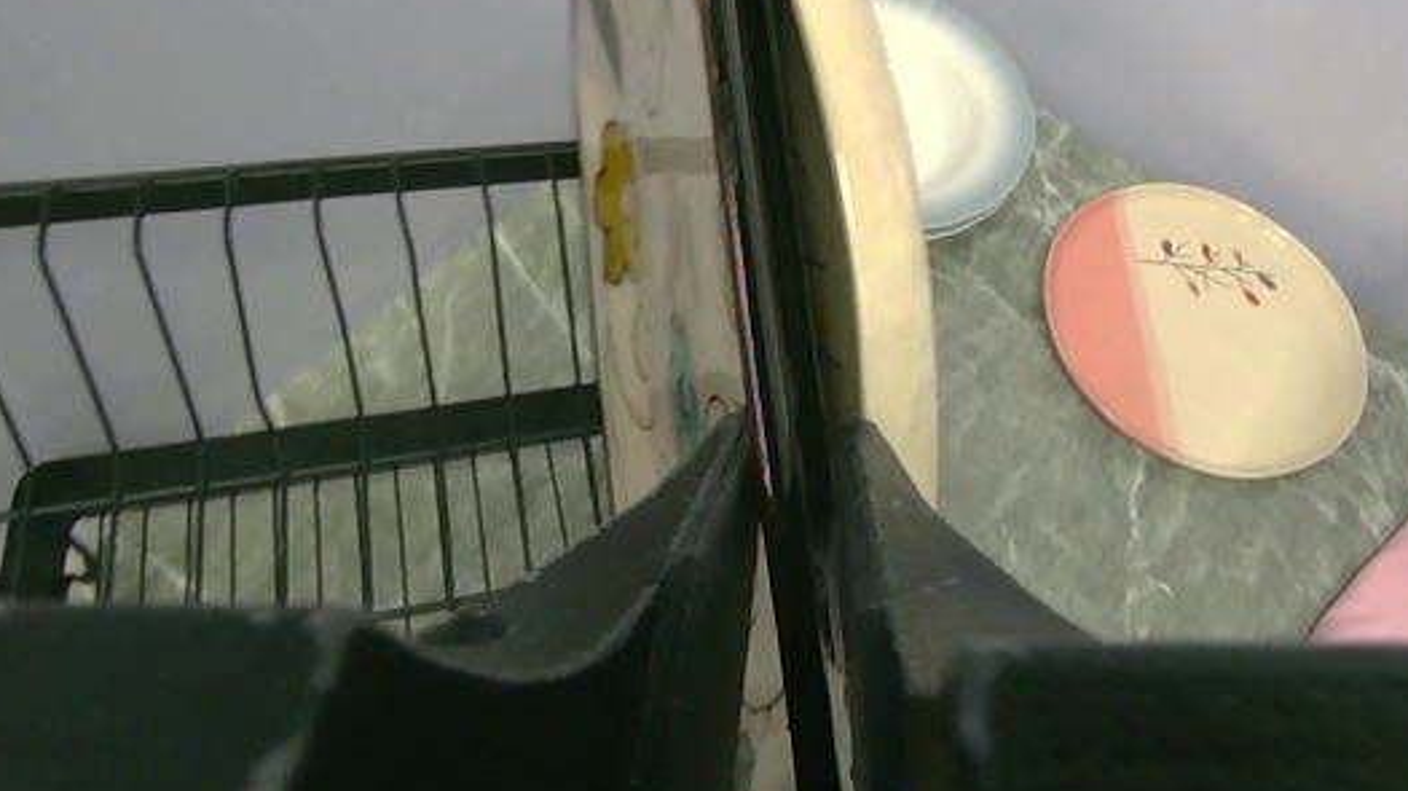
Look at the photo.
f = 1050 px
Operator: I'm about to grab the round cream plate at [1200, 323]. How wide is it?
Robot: Roughly 20.9 cm.
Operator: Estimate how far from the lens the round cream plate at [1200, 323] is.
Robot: Roughly 65.3 cm.
